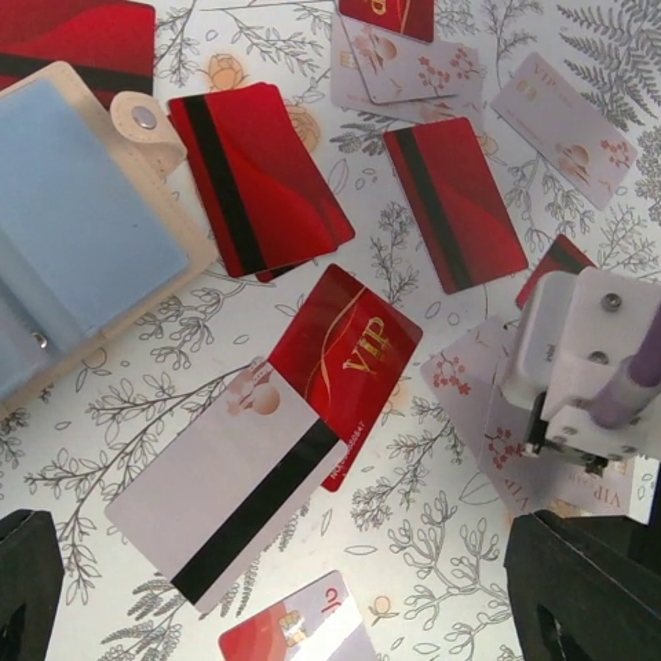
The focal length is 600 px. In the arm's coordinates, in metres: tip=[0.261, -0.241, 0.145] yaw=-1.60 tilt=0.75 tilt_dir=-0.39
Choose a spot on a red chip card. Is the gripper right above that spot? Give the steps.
Red chip card: pixel (562, 258)
Where the gripper would land: (175, 512)
Gap right in the image: about 0.196 m
Gap up in the image: about 0.122 m
Image right, in the arm's axes = (cos(yaw), sin(yaw)) = (cos(-1.60), sin(-1.60)) = (-0.029, -1.000)
Image up, in the arm's axes = (-sin(yaw), cos(yaw)) = (1.000, -0.029)
Move = gap right * image right + gap up * image up = 0.196 * (-0.029, -1.000) + 0.122 * (1.000, -0.029) = (0.116, -0.200) m
New position = tip + move = (0.261, -0.241) + (0.116, -0.200) = (0.377, -0.441) m
Length of the move = sqrt(0.116^2 + (-0.200)^2) = 0.231 m
Lined up (within 0.02 m)? 0.231 >= 0.02, so no
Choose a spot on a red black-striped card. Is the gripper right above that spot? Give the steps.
Red black-striped card: pixel (437, 154)
Where the gripper would land: (175, 512)
Gap right in the image: about 0.125 m
Gap up in the image: about 0.169 m
Image right, in the arm's axes = (cos(yaw), sin(yaw)) = (cos(-1.60), sin(-1.60)) = (-0.029, -1.000)
Image up, in the arm's axes = (-sin(yaw), cos(yaw)) = (1.000, -0.029)
Move = gap right * image right + gap up * image up = 0.125 * (-0.029, -1.000) + 0.169 * (1.000, -0.029) = (0.165, -0.130) m
New position = tip + move = (0.261, -0.241) + (0.165, -0.130) = (0.426, -0.371) m
Length of the move = sqrt(0.165^2 + (-0.130)^2) = 0.210 m
Lined up (within 0.02 m)? 0.210 >= 0.02, so no
